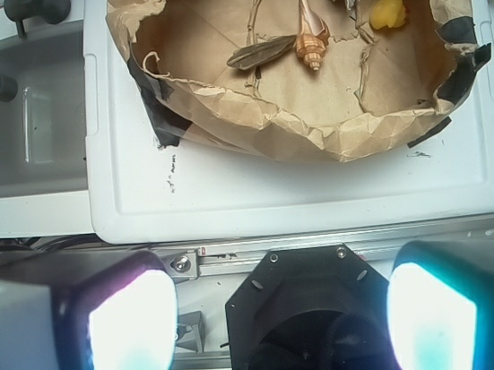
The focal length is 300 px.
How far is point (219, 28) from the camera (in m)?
0.287
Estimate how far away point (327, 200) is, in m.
0.280
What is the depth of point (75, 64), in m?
0.294
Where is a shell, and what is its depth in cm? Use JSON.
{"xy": [311, 43], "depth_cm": 26.2}
